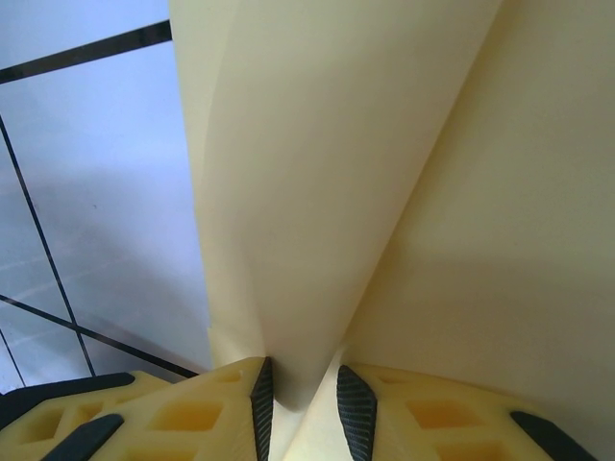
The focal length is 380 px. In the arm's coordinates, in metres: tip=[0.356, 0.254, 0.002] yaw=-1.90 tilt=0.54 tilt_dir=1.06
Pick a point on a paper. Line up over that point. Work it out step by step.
Paper: at (384, 144)
Going straight down, the gripper lands at: (315, 374)
Gap right in the image ≈ 0.016 m
Gap up in the image ≈ 0.057 m
Image right, in the arm's axes = (cos(yaw), sin(yaw)) = (cos(-1.90), sin(-1.90)) = (-0.323, -0.946)
Image up, in the arm's axes = (-sin(yaw), cos(yaw)) = (0.946, -0.323)
Move = gap right × image right + gap up × image up = 0.016 × (-0.323, -0.946) + 0.057 × (0.946, -0.323) = (0.049, -0.034) m
Goal = tip + move = (0.356, 0.254) + (0.049, -0.034) = (0.405, 0.220) m
Length of the move = √(0.049² + (-0.034)²) = 0.060 m
Lined up before the move (within 0.02 m)? 0.060 ≥ 0.02, so no
